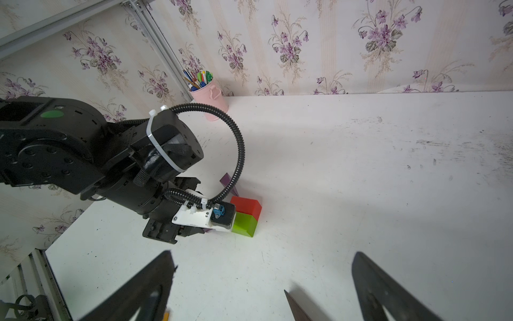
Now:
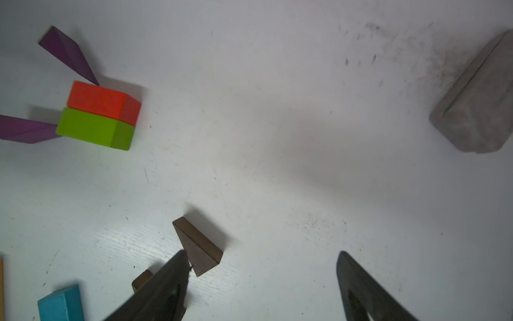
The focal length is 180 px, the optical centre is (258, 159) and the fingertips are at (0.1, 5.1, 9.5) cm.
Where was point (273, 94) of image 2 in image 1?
[350, 195]
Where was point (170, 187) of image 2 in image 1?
[279, 266]
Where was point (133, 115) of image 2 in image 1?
[257, 213]
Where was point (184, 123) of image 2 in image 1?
[288, 218]
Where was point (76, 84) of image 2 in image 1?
[232, 197]
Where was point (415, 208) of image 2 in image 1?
out of view
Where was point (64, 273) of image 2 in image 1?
out of view
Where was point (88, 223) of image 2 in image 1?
[222, 291]
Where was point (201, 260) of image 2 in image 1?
out of view
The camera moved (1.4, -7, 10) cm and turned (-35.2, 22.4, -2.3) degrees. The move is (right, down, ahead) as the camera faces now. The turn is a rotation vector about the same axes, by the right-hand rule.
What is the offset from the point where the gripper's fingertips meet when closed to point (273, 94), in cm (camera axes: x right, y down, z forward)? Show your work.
In image 1: (350, 195)
Lens distortion: small, but non-square pixels can throw off triangulation
Depth ≈ 24.6 cm
Right of the camera ≈ 2.1 cm
Down from the camera ≈ -8.2 cm
From the fingertips = (right, down, depth) - fingertips = (2.1, -8.2, 24.6) - (0.1, 5.1, 9.5) = (2.0, -13.3, 15.1) cm
Would closing now pinch that exact spot? no
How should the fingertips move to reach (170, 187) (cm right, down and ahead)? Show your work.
In image 1: (279, 266)
Lens distortion: small, but non-square pixels can throw off triangulation
Depth ≈ 22.5 cm
Right of the camera ≈ -11.0 cm
Down from the camera ≈ 3.3 cm
From the fingertips = (right, down, depth) - fingertips = (-11.0, 3.3, 22.5) - (0.1, 5.1, 9.5) = (-11.1, -1.8, 13.0) cm
Would closing now pinch that exact spot? no
